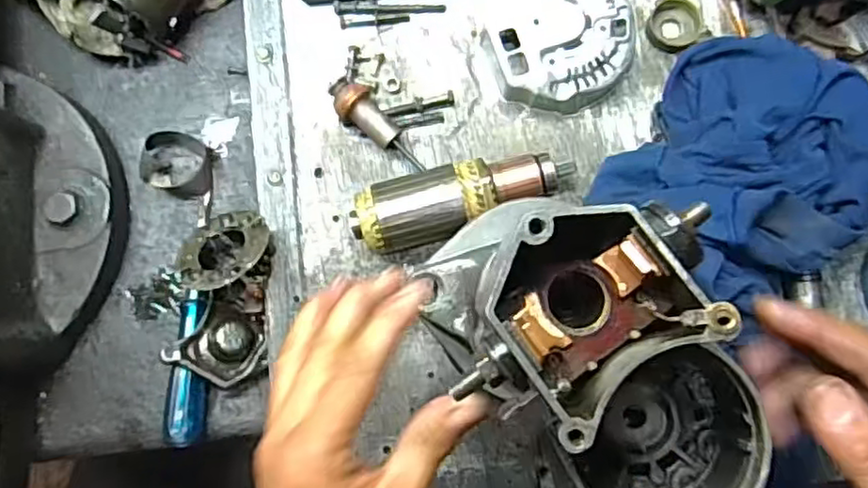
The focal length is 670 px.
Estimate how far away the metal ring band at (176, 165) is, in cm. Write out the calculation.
Edges: (139, 165), (213, 165)
True size ≈ 5.9 cm
Size in pixels = 213 - 139 = 74 px
Distance = focal length × true size / size in pixels = 670 × 5.9 / 74 = 53.4 cm
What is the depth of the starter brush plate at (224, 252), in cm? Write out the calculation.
Edges: (178, 275), (267, 226)
True size ≈ 7.5 cm
Size in pixels = √((267 - 178)² + (275 - 226)²) = 102 px
Distance = focal length × true size / size in pixels = 670 × 7.5 / 102 = 49.3 cm
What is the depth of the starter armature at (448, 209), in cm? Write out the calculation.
Edges: (351, 227), (575, 169)
True size ≈ 16.5 cm
Size in pixels = √((575 - 351)² + (227 - 169)²) = 231 px
Distance = focal length × true size / size in pixels = 670 × 16.5 / 231 = 47.9 cm
